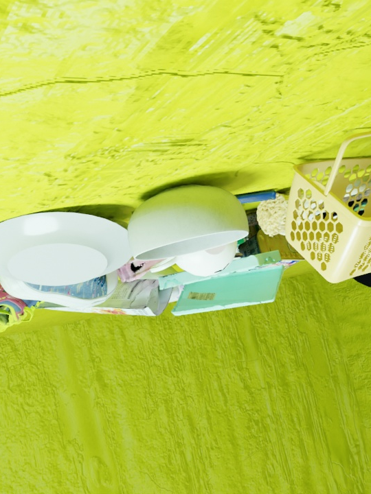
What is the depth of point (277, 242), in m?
1.143
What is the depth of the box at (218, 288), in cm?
93.2
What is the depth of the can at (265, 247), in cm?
99.5
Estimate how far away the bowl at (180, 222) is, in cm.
70.0
